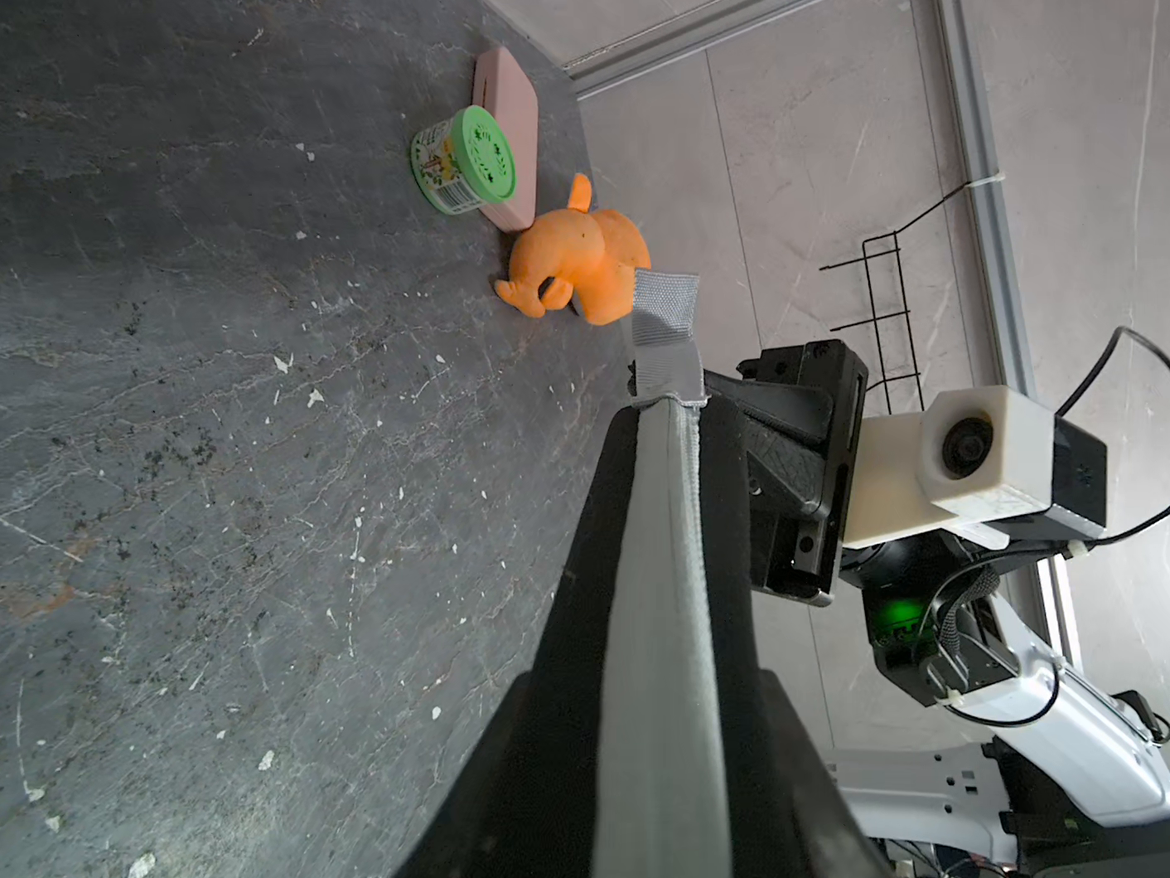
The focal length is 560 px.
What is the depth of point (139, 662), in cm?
22.4
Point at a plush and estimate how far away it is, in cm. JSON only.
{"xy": [582, 249], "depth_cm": 55.9}
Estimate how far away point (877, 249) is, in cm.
72.3
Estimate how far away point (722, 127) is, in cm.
77.1
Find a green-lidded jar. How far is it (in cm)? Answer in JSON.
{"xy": [461, 157], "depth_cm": 41.1}
